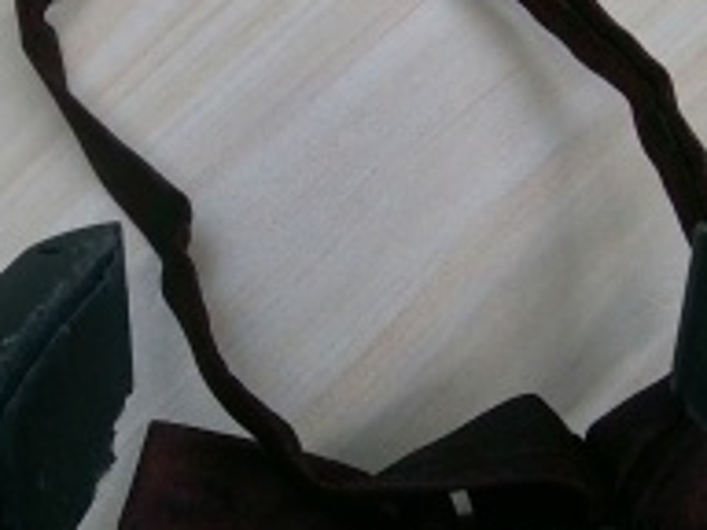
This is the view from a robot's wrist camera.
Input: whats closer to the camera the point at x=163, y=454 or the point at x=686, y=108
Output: the point at x=163, y=454
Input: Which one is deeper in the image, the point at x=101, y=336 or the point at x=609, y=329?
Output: the point at x=609, y=329
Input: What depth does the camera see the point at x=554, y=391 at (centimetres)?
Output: 14.4 centimeters
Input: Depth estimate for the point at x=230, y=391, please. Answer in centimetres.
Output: 14.2 centimeters
